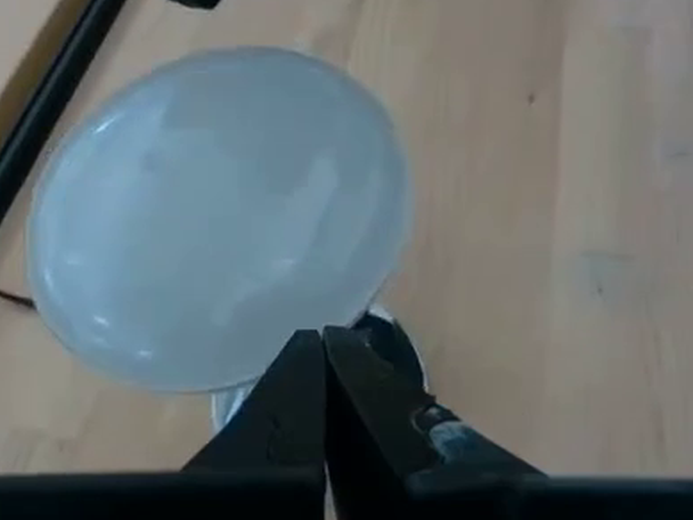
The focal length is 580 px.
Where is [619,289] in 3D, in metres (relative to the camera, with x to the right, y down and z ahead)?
(0.128, 0.014, 0.293)

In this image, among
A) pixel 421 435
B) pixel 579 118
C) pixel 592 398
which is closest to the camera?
pixel 421 435

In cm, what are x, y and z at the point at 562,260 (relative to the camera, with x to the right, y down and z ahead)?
(10.6, 0.0, 30.5)

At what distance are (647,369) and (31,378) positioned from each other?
0.318 metres

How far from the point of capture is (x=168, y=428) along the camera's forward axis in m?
0.287

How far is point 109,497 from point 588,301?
0.947ft

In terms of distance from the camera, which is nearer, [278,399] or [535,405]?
[278,399]

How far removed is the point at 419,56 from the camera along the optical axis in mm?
395

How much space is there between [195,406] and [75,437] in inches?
2.72

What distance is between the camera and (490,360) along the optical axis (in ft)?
0.930

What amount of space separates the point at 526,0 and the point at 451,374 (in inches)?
10.59

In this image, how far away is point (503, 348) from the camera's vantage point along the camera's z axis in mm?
286

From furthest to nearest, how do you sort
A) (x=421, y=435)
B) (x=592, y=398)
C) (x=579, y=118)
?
(x=579, y=118) > (x=592, y=398) > (x=421, y=435)

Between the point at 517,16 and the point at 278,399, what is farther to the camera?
the point at 517,16

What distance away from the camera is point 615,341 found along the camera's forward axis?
281 millimetres

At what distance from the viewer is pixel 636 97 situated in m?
0.350

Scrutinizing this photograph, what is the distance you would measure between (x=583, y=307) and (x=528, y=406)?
0.188 ft

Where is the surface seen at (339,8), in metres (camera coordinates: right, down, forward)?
(-0.006, -0.188, 0.430)

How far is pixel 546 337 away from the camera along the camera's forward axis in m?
0.286

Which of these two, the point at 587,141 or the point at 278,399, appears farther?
the point at 587,141

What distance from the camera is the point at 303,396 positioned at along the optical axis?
76 mm

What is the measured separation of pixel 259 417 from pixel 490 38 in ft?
1.240

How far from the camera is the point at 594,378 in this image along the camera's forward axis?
0.895 feet
